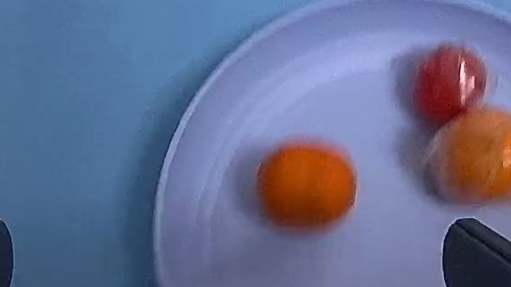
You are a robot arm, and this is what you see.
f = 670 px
**Question:** When handing tools across in bottom-to-top image order, which of the orange seen at (303,182) or the red fruit seen at (452,81) passes over last?
**Answer:** The red fruit.

**Question:** If the red fruit seen at (452,81) were shoved to the left across the picture, would it head toward the middle or the edge?
**Answer:** The middle.

**Question:** If this image were a map with north pointing down, which of the orange seen at (303,182) or the red fruit seen at (452,81) would lie further north?
**Answer:** The orange.

**Question:** A point one quarter of the way from the red fruit seen at (452,81) toward the orange seen at (303,182) lies on which side of the red fruit seen at (452,81), left or right?
**Answer:** Left.

